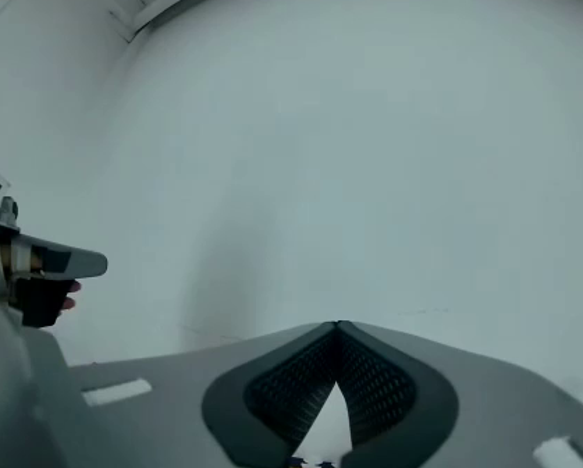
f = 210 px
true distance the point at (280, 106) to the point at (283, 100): 1.9 centimetres
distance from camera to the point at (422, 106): 36.6 centimetres
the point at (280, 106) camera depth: 51.0 centimetres
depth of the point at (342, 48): 47.1 centimetres
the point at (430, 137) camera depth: 35.3 centimetres
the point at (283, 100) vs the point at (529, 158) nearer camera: the point at (529, 158)
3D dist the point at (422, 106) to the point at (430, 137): 8.6 centimetres
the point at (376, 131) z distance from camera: 40.1 centimetres
